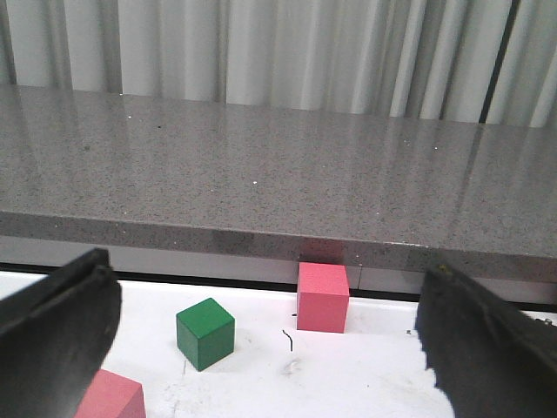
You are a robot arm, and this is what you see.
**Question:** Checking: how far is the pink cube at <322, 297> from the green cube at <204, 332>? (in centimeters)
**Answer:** 14.3 cm

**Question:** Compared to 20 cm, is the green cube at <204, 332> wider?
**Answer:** no

